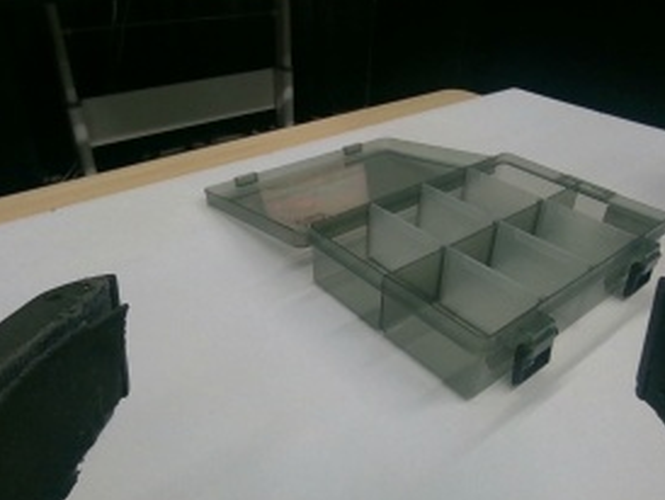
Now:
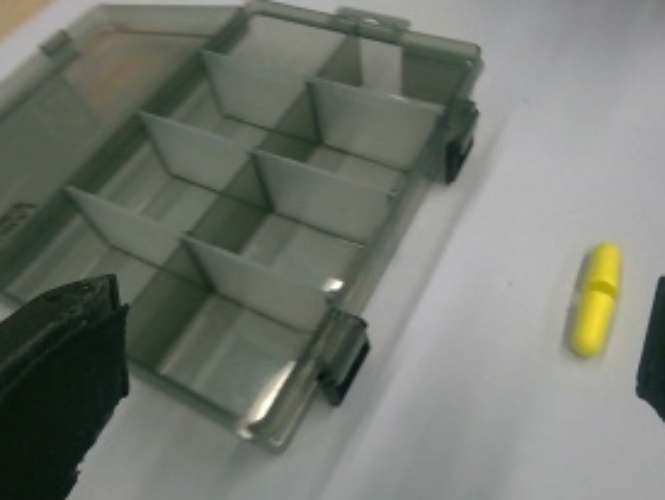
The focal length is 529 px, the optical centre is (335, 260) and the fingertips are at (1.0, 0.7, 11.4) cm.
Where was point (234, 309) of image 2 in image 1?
[444, 316]
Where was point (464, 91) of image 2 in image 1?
[652, 235]
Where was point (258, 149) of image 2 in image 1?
[501, 220]
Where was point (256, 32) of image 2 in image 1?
[499, 173]
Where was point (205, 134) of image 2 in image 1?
[465, 205]
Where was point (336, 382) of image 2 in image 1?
[523, 365]
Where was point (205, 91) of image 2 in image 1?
[457, 192]
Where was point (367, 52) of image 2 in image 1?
[580, 202]
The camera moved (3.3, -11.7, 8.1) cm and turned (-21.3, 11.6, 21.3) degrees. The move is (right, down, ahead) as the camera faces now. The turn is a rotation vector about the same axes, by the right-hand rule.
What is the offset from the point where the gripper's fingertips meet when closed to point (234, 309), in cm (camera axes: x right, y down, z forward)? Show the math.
In image 1: (444, 316)
Lens distortion: small
Without the rotation = (444, 316) rotated by (21.3, -11.6, -21.3) degrees = (315, 96)
Disparity in y = 96 - 309 = -213 px
Pixels from centre = 96 - 260 = -164 px
Depth = (focal length * move down - pixels from centre * move ahead) / disparity = (529 * (-11.7) - (-164) * 8.1) / (-213) = (-6189.3 - (-1328.4)) / (-213) = -4860.9 / (-213) = 22.8 cm
Right of the camera = (x - centre x) * depth / focal length = (234 - 335) * 22.8 / 529 = -4.4 cm
Down from the camera = (y - centre y) * depth / focal length = (309 - 260) * 22.8 / 529 = 2.1 cm
From the fingertips = (right, down, depth) - fingertips = (-4.4, 2.1, 22.8) - (1.0, 0.7, 11.4) = (-5.4, 1.4, 11.4) cm
Is that point where the fingertips would close? no
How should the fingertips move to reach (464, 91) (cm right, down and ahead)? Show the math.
In image 1: (652, 235)
Lens distortion: small
Without the rotation = (652, 235) rotated by (21.3, -11.6, -21.3) degrees = (484, -62)
Disparity in y = -62 - 91 = -153 px
Pixels from centre = -62 - 260 = -322 px
Depth = (focal length * move down - pixels from centre * move ahead) / disparity = (529 * (-11.7) - (-322) * 8.1) / (-153) = (-6189.3 - (-2608.2)) / (-153) = -3581.1 / (-153) = 23.4 cm
Right of the camera = (x - centre x) * depth / focal length = (464 - 335) * 23.4 / 529 = 5.7 cm
Down from the camera = (y - centre y) * depth / focal length = (91 - 260) * 23.4 / 529 = -7.5 cm
From the fingertips = (right, down, depth) - fingertips = (5.7, -7.5, 23.4) - (1.0, 0.7, 11.4) = (4.7, -8.2, 12.0) cm
Is that point where the fingertips would close? no
